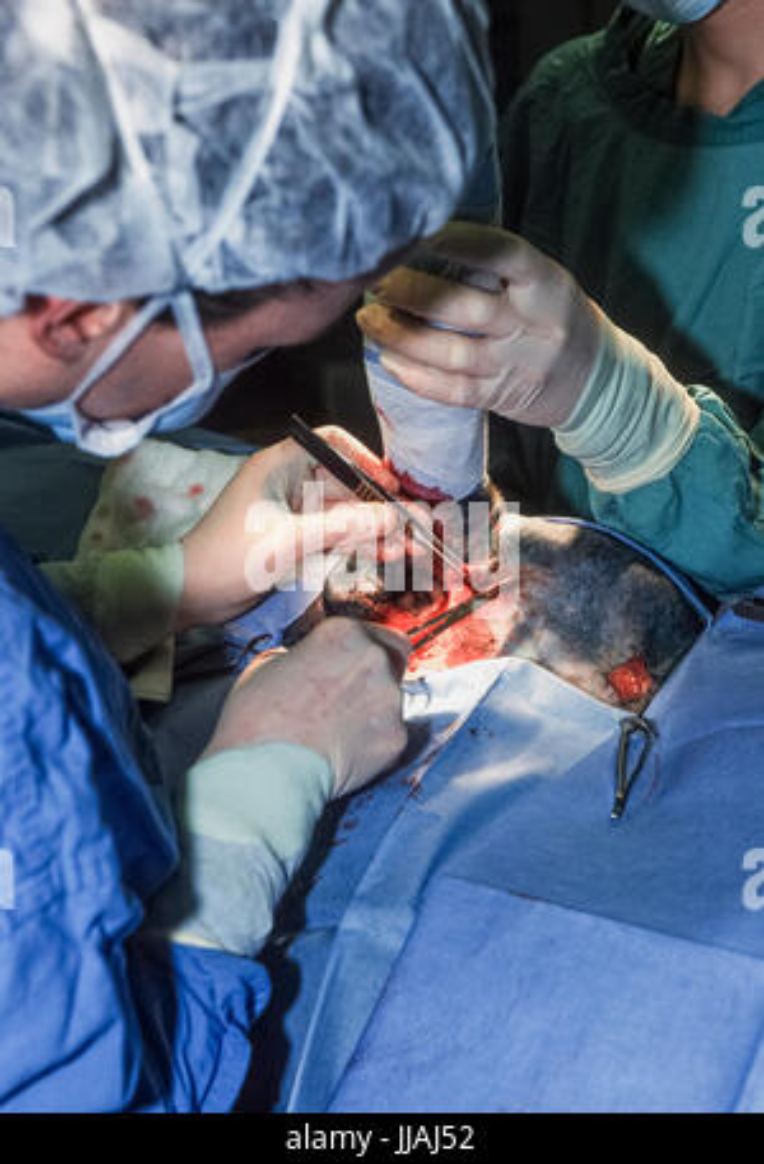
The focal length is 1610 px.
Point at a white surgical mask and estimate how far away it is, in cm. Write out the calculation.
Position in the image: (159, 416)
Edges: (59, 439), (268, 350)
Size in pixels = sqrt((268 - 59)^2 + (439 - 350)^2) = 227 px
Real size: about 11.3 cm
Distance = focal length * real size / size in pixels = 1610 * 11.3 / 227 = 80.1 cm
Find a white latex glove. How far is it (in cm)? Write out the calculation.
Position in the image: (533, 357)
Edges: (388, 276), (686, 447)
Size in pixels = sqrt((686 - 388)^2 + (447 - 276)^2) = 344 px
Real size: about 20.2 cm
Distance = focal length * real size / size in pixels = 1610 * 20.2 / 344 = 94.5 cm
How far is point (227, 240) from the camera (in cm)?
69.8
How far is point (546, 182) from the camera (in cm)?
124.6
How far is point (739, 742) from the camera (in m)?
0.890
